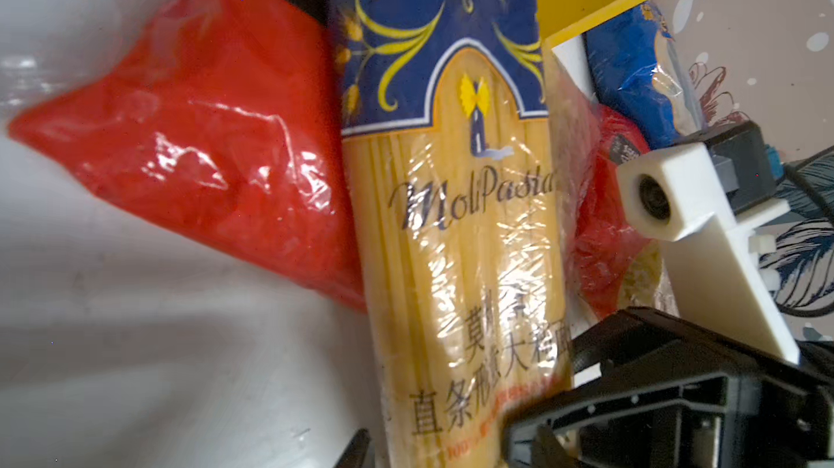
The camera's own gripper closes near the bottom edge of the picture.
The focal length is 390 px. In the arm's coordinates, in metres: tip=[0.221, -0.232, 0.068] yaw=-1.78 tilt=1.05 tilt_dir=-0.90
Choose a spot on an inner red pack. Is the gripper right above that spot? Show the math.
Inner red pack: at (201, 139)
Going straight down, the gripper lands at: (383, 430)
Gap right in the picture ≈ -0.054 m
Gap up in the picture ≈ 0.066 m
Picture right, in the arm's axes = (cos(yaw), sin(yaw)) = (cos(-1.78), sin(-1.78)) = (-0.208, -0.978)
Picture up, in the arm's axes = (-sin(yaw), cos(yaw)) = (0.978, -0.208)
Move = gap right · picture right + gap up · picture up = -0.054 · (-0.208, -0.978) + 0.066 · (0.978, -0.208) = (0.076, 0.039) m
New position = tip + move = (0.221, -0.232) + (0.076, 0.039) = (0.297, -0.193) m
Distance to move = √(0.076² + 0.039²) = 0.085 m
Lined up (within 0.02 m)? 0.085 ≥ 0.02, so no
